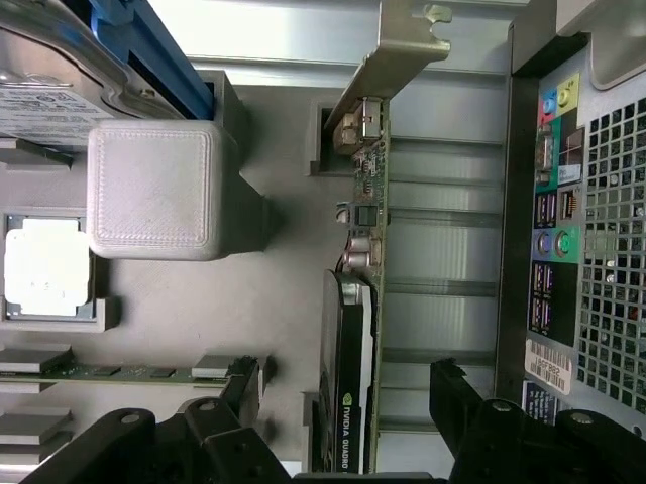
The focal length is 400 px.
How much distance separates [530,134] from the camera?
207 millimetres

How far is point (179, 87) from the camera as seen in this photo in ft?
0.465

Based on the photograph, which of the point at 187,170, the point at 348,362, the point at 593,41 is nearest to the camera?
the point at 187,170

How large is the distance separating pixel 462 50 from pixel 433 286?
0.136m

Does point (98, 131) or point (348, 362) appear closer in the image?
point (98, 131)

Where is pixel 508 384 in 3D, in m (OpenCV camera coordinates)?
(0.099, 0.074, 0.211)

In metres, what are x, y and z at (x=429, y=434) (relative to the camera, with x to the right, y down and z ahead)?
(0.063, 0.109, 0.230)

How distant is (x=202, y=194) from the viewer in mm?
78

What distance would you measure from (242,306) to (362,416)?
10.1 cm

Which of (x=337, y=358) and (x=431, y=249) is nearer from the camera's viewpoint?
(x=337, y=358)

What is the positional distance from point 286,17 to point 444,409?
21.7 centimetres

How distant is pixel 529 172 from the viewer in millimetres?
207

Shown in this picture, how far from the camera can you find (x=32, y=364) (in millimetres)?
195

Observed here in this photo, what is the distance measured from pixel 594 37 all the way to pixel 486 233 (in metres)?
0.104

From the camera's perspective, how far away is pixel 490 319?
0.228m

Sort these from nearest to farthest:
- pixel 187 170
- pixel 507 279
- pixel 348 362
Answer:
pixel 187 170
pixel 348 362
pixel 507 279

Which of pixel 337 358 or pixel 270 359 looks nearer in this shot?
pixel 337 358

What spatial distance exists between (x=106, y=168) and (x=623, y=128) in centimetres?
17.6

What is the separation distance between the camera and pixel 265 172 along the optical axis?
220 mm

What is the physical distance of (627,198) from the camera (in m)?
0.146

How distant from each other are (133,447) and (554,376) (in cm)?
17.9

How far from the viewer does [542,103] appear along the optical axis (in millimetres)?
203

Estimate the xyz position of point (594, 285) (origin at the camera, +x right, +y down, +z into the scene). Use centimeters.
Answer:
(11.2, 1.6, 16.2)
